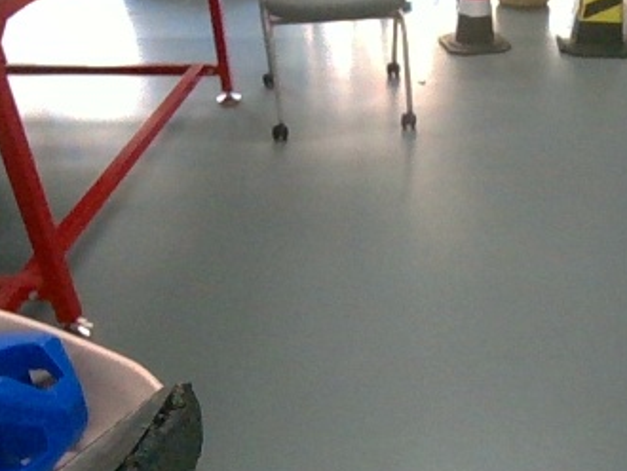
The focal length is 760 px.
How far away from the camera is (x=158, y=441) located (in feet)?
0.29

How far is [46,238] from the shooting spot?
170.0 cm

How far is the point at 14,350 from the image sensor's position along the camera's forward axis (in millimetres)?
288

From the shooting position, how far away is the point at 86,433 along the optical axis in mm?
290
